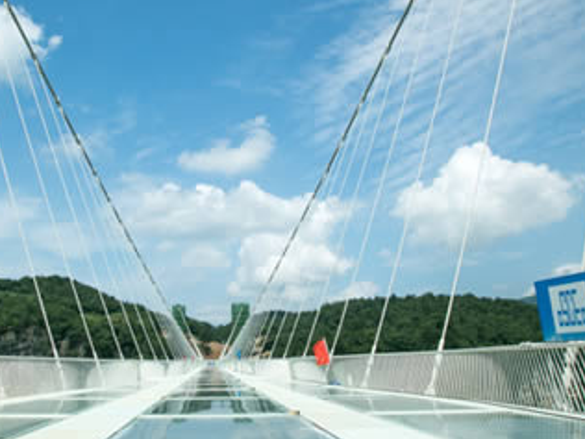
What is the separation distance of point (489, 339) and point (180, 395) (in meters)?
24.1

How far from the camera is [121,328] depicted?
5013cm

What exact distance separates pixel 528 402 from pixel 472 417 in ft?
4.98

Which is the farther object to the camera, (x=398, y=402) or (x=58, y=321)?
(x=58, y=321)

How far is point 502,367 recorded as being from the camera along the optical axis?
23.5 feet

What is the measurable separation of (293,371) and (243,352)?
41.6m

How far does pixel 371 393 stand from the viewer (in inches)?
367

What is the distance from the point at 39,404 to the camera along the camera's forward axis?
689cm

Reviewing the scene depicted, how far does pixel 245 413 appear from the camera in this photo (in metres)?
5.52

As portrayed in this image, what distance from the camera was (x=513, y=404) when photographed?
22.0 feet

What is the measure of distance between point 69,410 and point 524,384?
498 cm

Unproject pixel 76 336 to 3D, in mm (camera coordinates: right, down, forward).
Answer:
(-18241, 9875, 46434)

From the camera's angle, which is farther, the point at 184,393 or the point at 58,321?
the point at 58,321

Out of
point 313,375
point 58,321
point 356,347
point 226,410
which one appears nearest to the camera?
point 226,410

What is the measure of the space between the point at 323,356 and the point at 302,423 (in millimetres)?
9987

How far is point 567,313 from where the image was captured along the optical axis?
6.26 metres

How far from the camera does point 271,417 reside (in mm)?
5189

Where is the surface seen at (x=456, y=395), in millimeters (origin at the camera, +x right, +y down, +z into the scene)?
(2145, 2380, 8159)

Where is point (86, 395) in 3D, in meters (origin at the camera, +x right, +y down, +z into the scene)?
(-3.38, 2.89, 9.00)

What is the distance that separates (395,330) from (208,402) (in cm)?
3023

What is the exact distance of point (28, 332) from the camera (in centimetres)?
4125

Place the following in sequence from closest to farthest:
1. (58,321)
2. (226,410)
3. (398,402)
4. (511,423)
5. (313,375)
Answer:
(511,423), (226,410), (398,402), (313,375), (58,321)
